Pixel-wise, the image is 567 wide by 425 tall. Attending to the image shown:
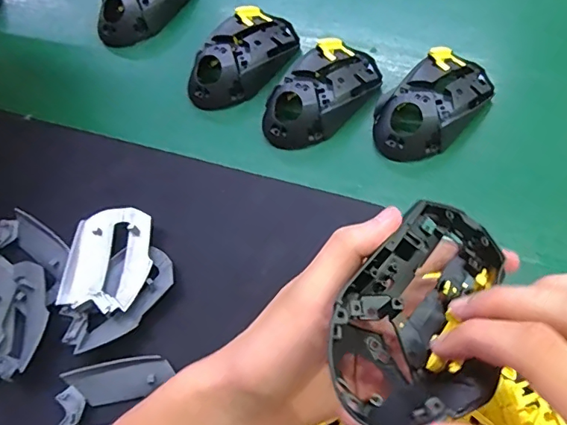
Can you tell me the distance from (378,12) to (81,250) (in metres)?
0.46

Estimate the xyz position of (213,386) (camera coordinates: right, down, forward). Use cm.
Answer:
(-3.2, 8.2, 23.2)

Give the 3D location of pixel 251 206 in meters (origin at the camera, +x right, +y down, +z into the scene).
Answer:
(-0.023, -0.005, 0.384)

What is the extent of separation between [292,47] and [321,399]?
0.33m

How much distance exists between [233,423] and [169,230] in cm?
17.8

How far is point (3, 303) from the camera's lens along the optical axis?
37.2 cm

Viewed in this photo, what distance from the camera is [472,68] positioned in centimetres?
39.8

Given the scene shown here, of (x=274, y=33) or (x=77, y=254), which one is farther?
(x=274, y=33)

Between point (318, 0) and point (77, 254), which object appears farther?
point (318, 0)

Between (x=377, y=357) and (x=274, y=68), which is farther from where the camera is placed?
(x=274, y=68)

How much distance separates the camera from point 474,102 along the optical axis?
1.238 feet

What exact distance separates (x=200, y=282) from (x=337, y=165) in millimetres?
146

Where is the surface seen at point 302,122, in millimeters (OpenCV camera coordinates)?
(17, -74, 393)

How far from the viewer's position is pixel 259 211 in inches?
15.03

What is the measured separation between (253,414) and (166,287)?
0.14 m

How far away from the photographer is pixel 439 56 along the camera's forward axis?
400 mm

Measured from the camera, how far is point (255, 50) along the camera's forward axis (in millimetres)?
438

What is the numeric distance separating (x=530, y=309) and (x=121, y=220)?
11.79 inches

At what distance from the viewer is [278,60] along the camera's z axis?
44.6 cm

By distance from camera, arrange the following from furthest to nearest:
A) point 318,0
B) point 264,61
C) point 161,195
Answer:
point 318,0
point 264,61
point 161,195

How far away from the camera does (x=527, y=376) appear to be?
165mm

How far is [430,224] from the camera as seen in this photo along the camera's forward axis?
0.801 ft

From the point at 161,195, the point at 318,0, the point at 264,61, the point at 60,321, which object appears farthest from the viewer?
the point at 318,0
